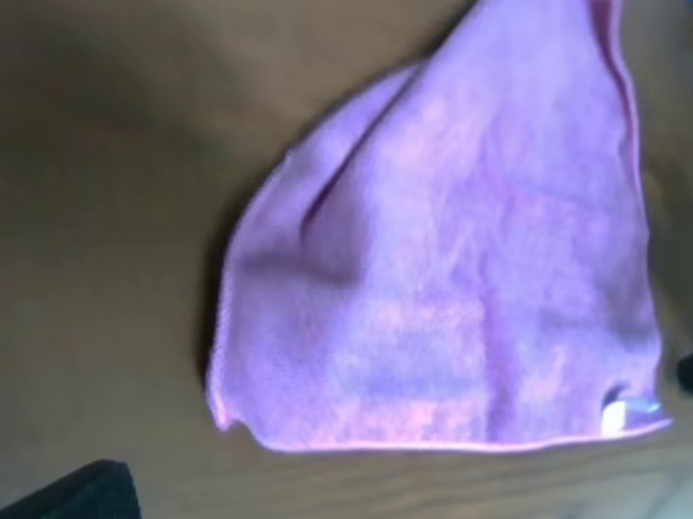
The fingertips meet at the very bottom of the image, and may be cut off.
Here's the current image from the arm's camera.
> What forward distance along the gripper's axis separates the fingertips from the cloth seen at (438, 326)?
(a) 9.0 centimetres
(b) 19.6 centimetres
(b) 19.6 centimetres
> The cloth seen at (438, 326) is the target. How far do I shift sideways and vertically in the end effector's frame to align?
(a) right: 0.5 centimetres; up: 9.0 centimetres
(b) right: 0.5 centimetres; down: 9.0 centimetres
(b) right: 0.5 centimetres; down: 9.0 centimetres
